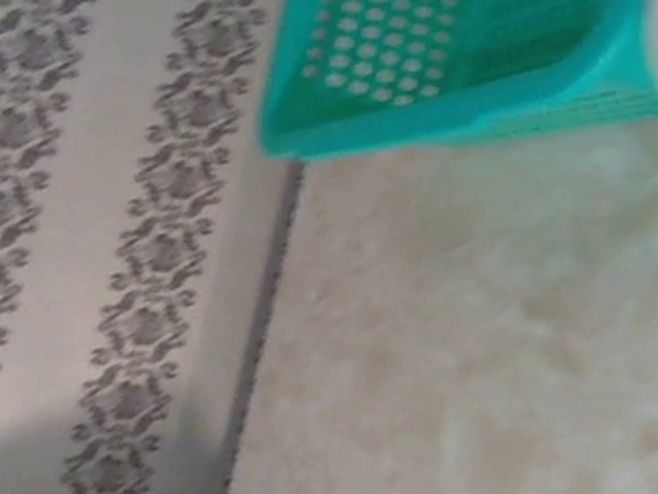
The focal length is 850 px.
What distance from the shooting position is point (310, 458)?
1.769 feet

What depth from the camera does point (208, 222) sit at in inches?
27.63

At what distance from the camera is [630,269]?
13.80 inches

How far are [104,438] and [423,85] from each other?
1.239ft

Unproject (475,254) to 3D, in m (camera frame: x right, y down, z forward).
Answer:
(0.076, 0.004, 0.444)

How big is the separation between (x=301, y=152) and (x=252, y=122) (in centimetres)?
31.4

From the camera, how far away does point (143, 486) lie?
0.678m

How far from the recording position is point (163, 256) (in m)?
0.684

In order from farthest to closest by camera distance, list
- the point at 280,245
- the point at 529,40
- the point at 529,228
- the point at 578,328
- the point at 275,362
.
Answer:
the point at 280,245 > the point at 275,362 > the point at 529,40 > the point at 529,228 > the point at 578,328

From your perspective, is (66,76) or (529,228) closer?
(529,228)

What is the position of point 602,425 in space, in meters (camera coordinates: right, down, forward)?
(0.112, 0.073, 0.341)

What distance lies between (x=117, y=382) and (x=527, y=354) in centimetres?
38.3

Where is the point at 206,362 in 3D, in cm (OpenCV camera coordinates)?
(-10.1, 9.6, 70.2)

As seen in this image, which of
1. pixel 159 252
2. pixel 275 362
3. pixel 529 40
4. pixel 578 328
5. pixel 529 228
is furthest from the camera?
pixel 159 252

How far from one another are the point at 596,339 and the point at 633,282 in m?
0.029

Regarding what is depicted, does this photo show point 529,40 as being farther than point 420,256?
No

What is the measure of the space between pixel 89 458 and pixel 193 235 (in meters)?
0.193

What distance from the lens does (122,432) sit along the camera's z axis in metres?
0.670

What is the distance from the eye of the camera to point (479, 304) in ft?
1.416

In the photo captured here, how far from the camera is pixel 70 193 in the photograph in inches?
25.55

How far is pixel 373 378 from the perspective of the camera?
50.0cm

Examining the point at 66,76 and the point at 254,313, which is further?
the point at 254,313

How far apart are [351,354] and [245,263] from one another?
0.215 metres
